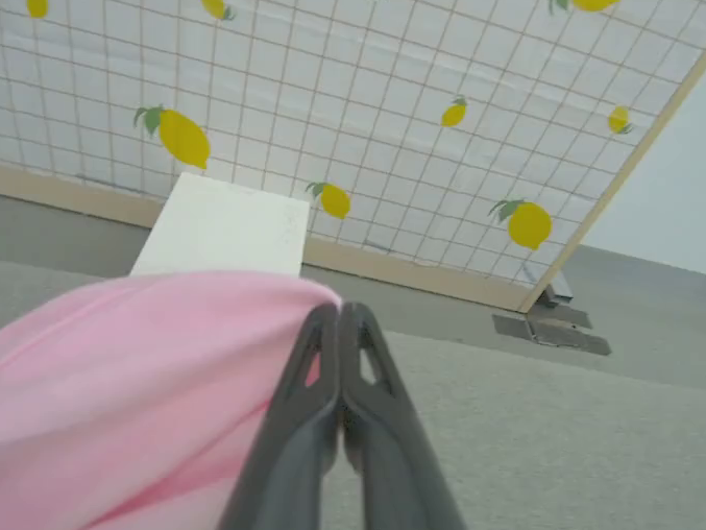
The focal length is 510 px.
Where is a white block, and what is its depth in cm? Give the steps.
Position in the image: (227, 227)
Edge pixels: (155, 223), (307, 223)
Size in pixels = 307 − 155 = 152 px
Actual size ≈ 22.9 cm
Distance = focal length × actual size / size in pixels = 510 × 22.9 / 152 = 76.8 cm
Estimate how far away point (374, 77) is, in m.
0.704
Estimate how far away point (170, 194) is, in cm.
78.8
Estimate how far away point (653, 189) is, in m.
1.007
